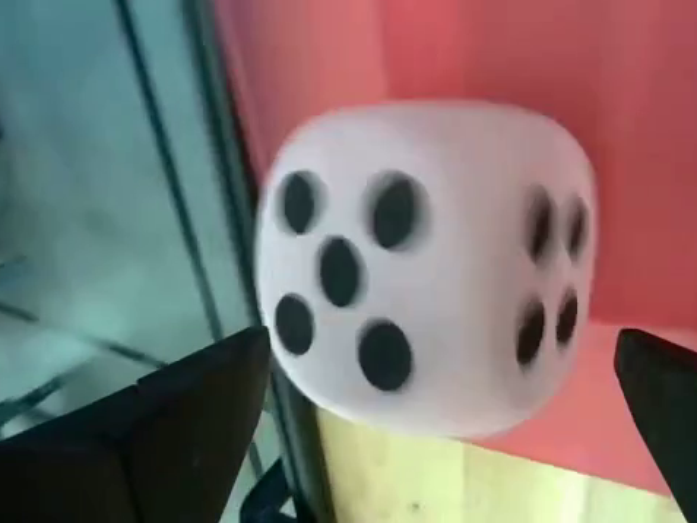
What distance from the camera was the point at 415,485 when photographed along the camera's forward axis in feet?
0.87

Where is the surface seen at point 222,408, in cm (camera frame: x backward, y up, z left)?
(-8.7, -2.6, 2.2)

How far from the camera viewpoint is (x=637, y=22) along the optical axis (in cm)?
13.1

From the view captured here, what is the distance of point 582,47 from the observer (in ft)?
0.46

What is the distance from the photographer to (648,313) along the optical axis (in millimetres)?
160

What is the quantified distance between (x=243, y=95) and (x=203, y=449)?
0.18 m

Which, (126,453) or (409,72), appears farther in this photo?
(409,72)

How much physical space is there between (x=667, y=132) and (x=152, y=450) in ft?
0.52

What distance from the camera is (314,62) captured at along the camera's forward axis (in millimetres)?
197

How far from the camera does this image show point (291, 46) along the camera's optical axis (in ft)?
0.65

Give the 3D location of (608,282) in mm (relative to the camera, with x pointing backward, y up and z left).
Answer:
(-163, -8, -95)

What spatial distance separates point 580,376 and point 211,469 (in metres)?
0.16

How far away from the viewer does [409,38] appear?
17.0 cm

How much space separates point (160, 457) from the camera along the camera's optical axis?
7.0 centimetres

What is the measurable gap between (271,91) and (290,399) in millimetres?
170

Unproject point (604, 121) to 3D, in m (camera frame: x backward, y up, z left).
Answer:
(-0.145, 0.045, -0.082)

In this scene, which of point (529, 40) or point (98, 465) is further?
point (529, 40)

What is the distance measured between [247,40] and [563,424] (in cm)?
21.7

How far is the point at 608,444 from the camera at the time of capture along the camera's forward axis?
0.19m

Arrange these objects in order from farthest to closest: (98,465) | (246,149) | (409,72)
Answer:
(246,149)
(409,72)
(98,465)

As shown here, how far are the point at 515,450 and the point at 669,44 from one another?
0.581 ft

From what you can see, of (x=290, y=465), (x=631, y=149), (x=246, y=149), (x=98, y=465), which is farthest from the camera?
(x=290, y=465)

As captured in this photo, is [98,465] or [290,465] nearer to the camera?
[98,465]
